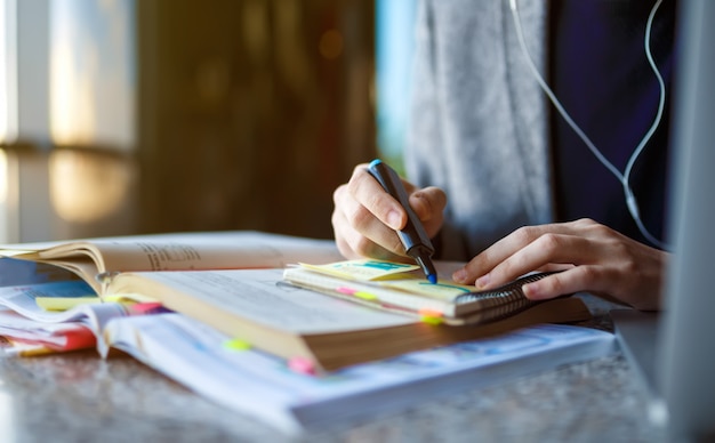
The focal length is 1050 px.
Determine whether the spot at pixel (635, 282) is located at a distance greater than 170 cm from the camera.
A: Yes
B: No
B
From where this photo was taken, how far away is the open book at (313, 317)?
A: 131.6 cm
B: 18.7 cm
C: 68.7 cm
D: 35.8 cm
C
Tell me the distance between the camera and the spiral notebook at (411, 291).
A: 134.5 cm
B: 240.8 cm
C: 75.1 cm
D: 42.0 cm
C
So how far away from us is the spot at pixel (714, 187) in this picture?
A: 19.4 cm
B: 27.8 cm
C: 39.7 cm
D: 56.9 cm
D
If you measured from the camera, how much farther would the blue pen at (414, 223) be than the spot at pixel (488, 379)?
A: 13.3 cm
B: 5.0 cm
C: 8.2 cm
D: 21.7 cm
D
